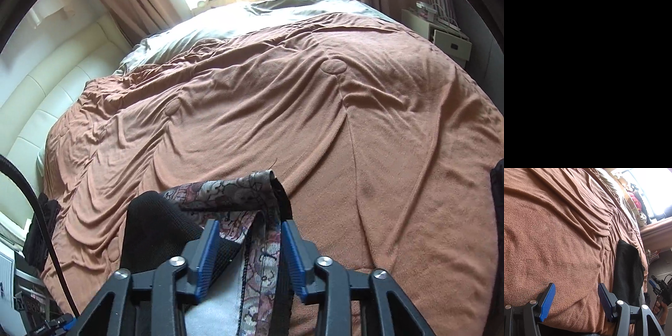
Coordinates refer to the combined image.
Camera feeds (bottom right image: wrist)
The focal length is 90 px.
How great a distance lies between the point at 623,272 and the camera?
10.52 inches

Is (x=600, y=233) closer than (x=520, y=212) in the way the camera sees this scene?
No

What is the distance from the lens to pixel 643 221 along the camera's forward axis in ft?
4.788

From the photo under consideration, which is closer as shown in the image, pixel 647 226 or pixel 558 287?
pixel 558 287

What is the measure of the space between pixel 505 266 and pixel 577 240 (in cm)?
14.2

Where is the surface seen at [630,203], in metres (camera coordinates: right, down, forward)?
(0.811, -0.900, 1.333)

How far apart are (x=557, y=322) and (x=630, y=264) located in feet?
0.951

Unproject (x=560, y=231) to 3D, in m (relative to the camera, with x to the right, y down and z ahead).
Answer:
(-0.050, -0.039, 0.157)

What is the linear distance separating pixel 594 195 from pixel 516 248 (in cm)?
44.4

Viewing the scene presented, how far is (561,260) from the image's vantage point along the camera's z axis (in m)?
0.137

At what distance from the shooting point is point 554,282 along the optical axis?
11.6 cm

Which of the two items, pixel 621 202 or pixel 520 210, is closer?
pixel 520 210

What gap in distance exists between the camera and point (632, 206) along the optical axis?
1363mm

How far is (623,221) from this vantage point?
0.567 m

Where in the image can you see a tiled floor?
(669, 265)

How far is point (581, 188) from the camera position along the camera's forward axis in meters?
0.316

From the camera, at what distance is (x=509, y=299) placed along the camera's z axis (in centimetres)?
6.3

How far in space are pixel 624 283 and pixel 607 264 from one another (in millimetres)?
78

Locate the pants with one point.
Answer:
[627,267]
